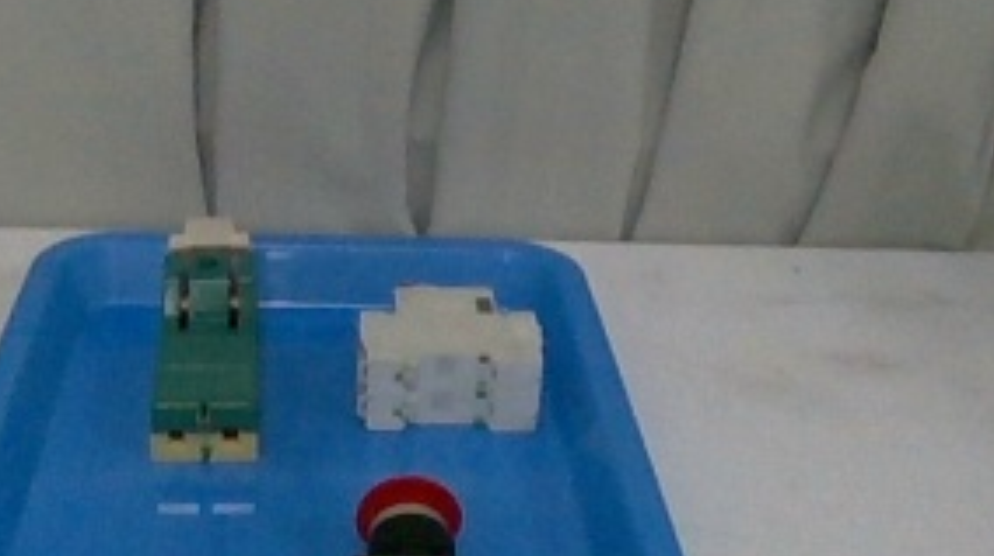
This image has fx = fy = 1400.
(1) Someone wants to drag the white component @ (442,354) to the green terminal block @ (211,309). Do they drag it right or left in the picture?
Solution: left
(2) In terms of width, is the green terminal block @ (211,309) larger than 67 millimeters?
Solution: no
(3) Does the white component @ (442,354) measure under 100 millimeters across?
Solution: yes
